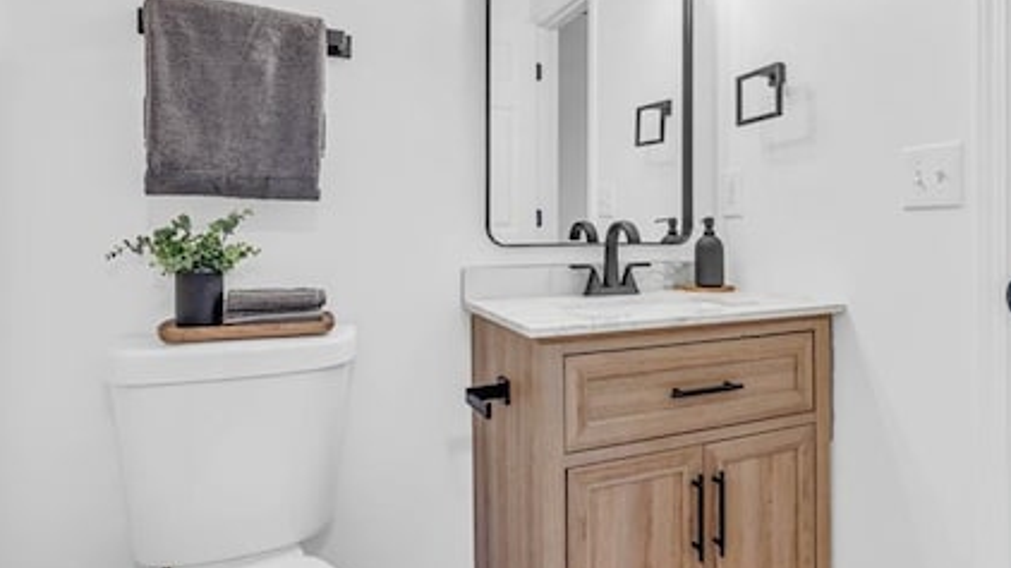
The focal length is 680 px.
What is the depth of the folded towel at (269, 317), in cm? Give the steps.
Endpoints: (224, 318), (327, 313)
True size ≈ 19.6 cm
Apparent size = √((327 − 224)² + (318 − 313)²) = 103 px
Distance = focal length × true size ÷ apparent size = 680 × 19.6 ÷ 103 = 129.4 cm
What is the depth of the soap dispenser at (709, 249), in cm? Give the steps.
Endpoints: (708, 217), (709, 289)
True size ≈ 18.8 cm
Apparent size = √((709 − 708)² + (289 − 217)²) = 72 px
Distance = focal length × true size ÷ apparent size = 680 × 18.8 ÷ 72 = 177.6 cm
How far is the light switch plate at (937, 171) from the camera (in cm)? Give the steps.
Endpoints: (933, 143), (933, 210)
True size ≈ 12.9 cm
Apparent size = 210 − 143 = 67 px
Distance = focal length × true size ÷ apparent size = 680 × 12.9 ÷ 67 = 130.9 cm
